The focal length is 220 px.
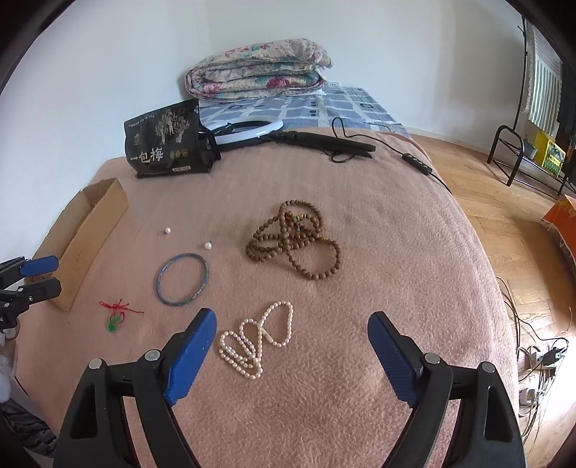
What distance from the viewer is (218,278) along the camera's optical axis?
0.762ft

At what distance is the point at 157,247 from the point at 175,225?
46mm

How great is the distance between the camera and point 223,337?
0.620 ft

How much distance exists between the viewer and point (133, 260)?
260 millimetres

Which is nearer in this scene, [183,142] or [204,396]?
[204,396]

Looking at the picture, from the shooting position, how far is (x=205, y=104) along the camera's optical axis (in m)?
0.946

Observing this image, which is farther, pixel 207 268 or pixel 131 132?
pixel 131 132

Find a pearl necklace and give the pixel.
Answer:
(254, 342)

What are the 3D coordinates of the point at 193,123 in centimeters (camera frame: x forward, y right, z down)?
(33.6, -18.0, -23.7)

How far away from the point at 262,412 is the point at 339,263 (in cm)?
16.2

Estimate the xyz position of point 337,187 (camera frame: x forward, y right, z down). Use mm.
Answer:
(329, 75, -97)

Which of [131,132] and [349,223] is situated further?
[131,132]

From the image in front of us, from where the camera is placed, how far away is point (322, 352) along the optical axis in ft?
0.578

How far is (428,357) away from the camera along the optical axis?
67 mm

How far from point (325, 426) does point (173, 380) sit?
0.137 metres

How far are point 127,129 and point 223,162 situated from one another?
27.3cm

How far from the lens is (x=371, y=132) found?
0.477 meters

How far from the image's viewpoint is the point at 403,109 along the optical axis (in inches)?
48.54
